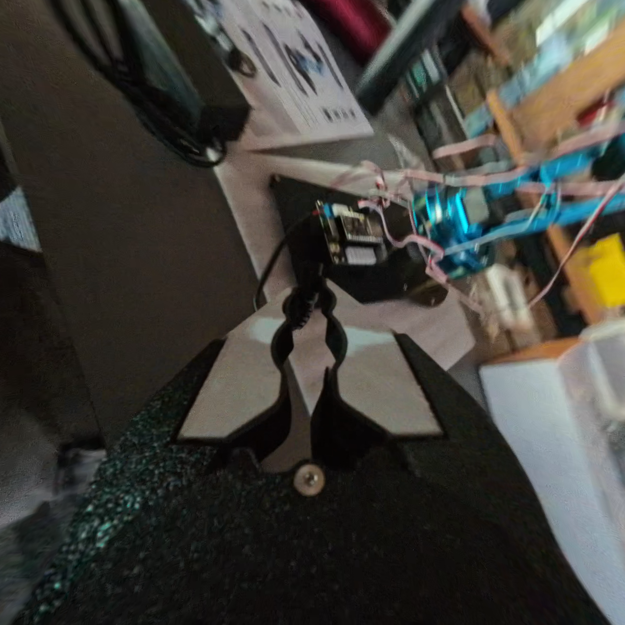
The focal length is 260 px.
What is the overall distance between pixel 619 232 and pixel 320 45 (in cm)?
264.3

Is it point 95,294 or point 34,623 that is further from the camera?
point 95,294

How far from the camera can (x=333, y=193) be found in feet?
0.936

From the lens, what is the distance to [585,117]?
178.4 cm

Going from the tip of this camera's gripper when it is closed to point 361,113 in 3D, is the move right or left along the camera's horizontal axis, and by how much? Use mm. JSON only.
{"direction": "right", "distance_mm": 77}

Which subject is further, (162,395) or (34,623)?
(162,395)

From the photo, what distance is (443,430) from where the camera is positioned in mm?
64

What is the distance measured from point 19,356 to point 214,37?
328 mm

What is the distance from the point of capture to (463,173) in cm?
58.5

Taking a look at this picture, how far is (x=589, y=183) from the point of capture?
24.3 cm

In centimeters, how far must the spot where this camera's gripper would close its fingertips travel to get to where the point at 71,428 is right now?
24.4

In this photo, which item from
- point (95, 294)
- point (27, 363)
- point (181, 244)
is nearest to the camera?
point (95, 294)

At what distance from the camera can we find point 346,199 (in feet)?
0.972

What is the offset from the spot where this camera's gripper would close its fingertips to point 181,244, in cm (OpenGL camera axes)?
(-9.4, 3.3, -3.6)

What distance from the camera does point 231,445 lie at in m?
0.062

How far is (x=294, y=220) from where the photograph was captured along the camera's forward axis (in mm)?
242

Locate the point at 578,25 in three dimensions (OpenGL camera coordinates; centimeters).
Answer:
(267.9, 288.9, -264.3)

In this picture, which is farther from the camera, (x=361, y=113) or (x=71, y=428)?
(x=361, y=113)

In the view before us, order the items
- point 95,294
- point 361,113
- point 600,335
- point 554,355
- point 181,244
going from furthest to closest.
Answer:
point 600,335 → point 361,113 → point 554,355 → point 181,244 → point 95,294

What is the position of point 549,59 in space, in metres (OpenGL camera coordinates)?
(2.553, 2.717, -2.819)

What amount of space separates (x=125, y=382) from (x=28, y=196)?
0.389ft

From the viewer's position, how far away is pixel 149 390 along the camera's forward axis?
0.154 metres

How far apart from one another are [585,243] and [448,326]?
1.359 m

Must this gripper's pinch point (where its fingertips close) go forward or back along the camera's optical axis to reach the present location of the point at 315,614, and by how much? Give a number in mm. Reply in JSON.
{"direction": "back", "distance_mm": 115}

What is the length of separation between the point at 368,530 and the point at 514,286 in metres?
0.661

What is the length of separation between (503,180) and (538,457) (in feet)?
1.113

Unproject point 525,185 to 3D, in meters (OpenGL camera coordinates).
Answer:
(0.209, 0.124, -0.257)
